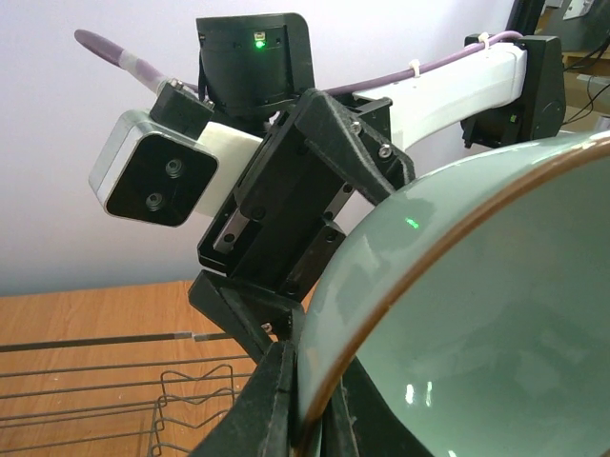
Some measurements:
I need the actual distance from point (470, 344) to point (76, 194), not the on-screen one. Looks like 70.4 cm.
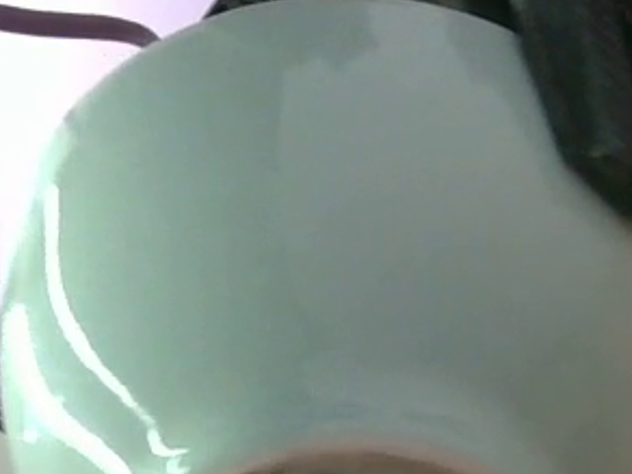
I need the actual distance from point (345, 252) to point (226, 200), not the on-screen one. Looks like 1.6 cm.
